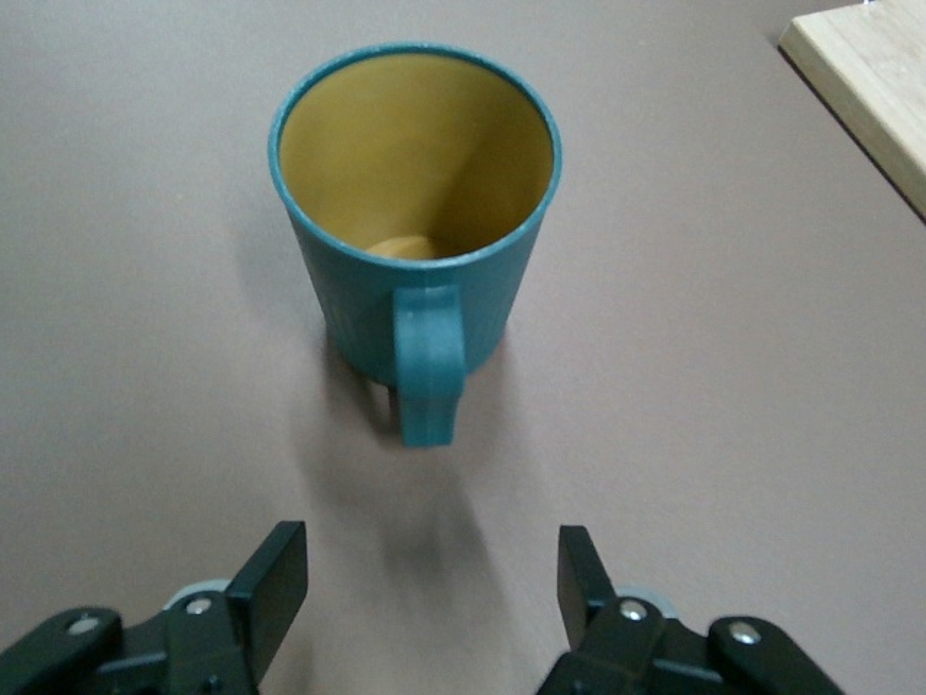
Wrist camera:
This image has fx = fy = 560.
(1) What is the separation between the fingertips and the wooden cutting board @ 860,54?
A: 587 millimeters
B: 368 millimeters
Solution: B
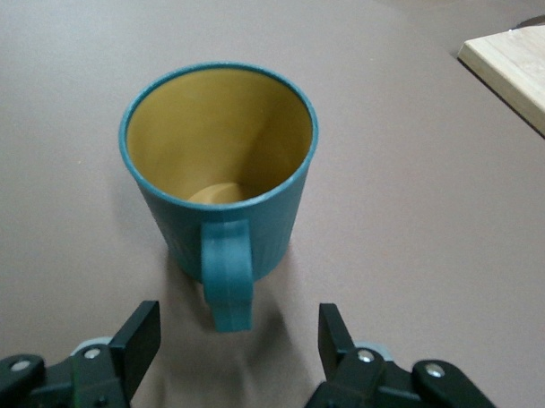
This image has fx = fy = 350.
(2) What is the separation between the fingertips and the cutting board @ 507,59?
A: 337 millimeters
B: 239 millimeters
Solution: A
